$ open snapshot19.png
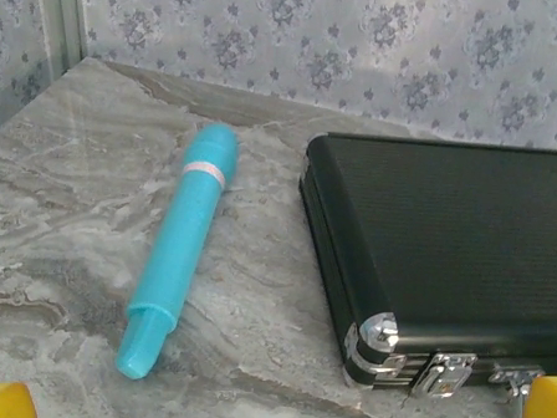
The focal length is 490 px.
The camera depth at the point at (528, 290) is 30cm.
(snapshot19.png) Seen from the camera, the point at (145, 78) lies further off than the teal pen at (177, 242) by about 24cm.
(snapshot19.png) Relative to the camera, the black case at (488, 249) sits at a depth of 32cm.
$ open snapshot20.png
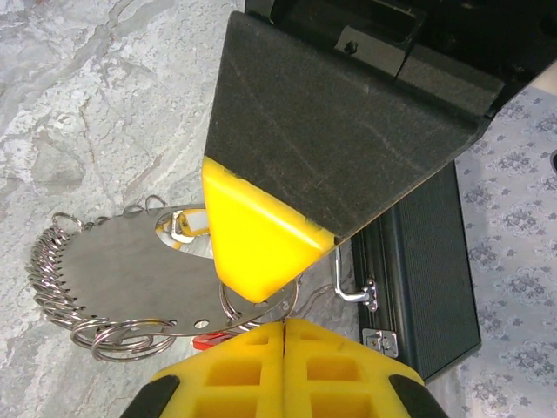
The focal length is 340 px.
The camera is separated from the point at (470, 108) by 7cm.
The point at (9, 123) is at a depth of 20cm.
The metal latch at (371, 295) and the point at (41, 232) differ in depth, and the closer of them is the point at (41, 232).
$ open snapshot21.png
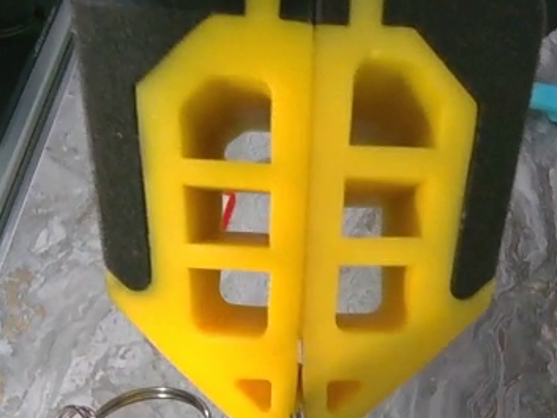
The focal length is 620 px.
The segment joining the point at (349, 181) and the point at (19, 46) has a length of 36cm.
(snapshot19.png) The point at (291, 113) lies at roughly 56cm from the camera.
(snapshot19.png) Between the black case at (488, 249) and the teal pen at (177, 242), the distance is 21cm.
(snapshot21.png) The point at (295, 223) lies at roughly 8cm from the camera.
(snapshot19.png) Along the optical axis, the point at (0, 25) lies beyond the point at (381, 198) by 15cm.
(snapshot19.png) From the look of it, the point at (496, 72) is 55cm from the camera.
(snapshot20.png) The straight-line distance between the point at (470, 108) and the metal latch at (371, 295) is 33cm.
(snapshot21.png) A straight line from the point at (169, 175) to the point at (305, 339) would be 3cm long.
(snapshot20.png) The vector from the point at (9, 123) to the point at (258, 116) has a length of 20cm.
